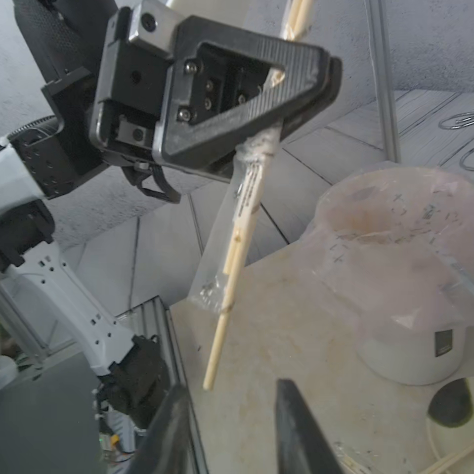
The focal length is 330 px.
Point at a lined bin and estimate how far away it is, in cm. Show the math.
Position in the image: (412, 346)
Opposite edges: (358, 175), (468, 326)
Size in the image = sqrt((468 - 358)**2 + (326 - 175)**2) = 187 px
Real size ~ 22.7 cm
Distance from the camera = focal length * real size / size in the image = 330 * 22.7 / 187 = 40.1 cm
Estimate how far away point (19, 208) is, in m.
0.42
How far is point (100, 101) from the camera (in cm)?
15.4
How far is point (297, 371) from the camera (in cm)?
53.5
